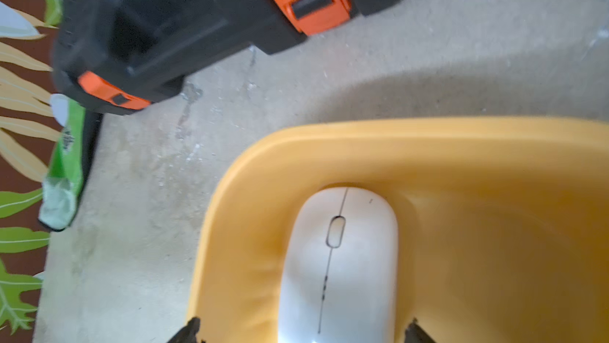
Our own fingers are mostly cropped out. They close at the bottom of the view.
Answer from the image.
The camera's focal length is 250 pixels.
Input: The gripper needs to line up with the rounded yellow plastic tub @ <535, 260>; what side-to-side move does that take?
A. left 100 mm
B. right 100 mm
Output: B
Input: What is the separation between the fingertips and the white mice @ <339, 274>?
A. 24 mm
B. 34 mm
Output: B
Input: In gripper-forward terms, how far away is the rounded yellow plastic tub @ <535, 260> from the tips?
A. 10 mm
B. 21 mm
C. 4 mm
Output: B
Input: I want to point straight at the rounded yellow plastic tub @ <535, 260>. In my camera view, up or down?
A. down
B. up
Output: B
